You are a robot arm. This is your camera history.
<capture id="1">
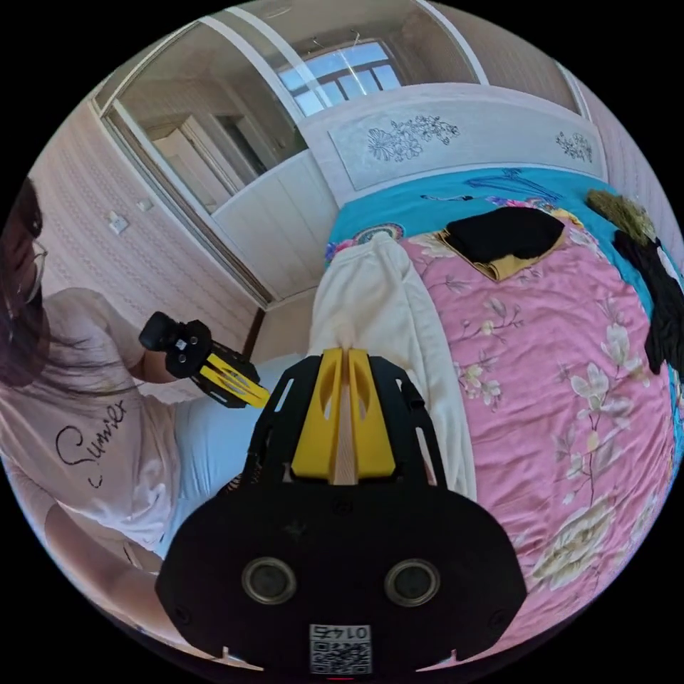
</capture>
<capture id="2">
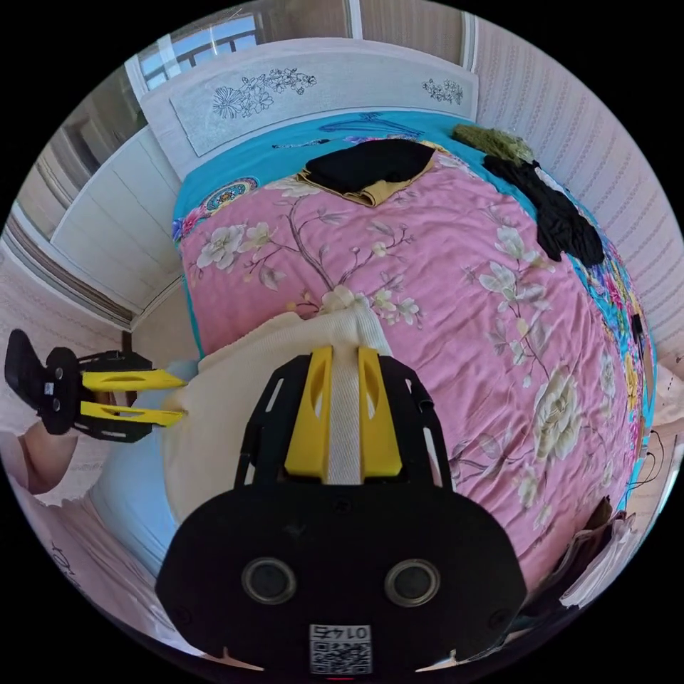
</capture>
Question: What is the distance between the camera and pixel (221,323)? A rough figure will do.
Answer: 10 in

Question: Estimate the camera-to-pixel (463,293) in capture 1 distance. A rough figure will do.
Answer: 12 in

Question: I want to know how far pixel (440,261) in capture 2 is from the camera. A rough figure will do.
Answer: 10 in

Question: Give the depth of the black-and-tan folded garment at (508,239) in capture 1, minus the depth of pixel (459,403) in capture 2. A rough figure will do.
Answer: 3 in

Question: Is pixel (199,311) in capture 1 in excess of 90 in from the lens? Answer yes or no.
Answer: No

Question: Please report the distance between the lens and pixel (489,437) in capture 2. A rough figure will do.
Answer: 7 in

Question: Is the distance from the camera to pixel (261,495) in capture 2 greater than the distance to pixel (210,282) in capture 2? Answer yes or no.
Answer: No

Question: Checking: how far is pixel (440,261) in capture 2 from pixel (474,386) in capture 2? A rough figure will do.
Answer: 7 in

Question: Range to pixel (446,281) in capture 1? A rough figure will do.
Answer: 13 in

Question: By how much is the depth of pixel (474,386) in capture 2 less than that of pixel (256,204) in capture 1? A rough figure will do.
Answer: 25 in

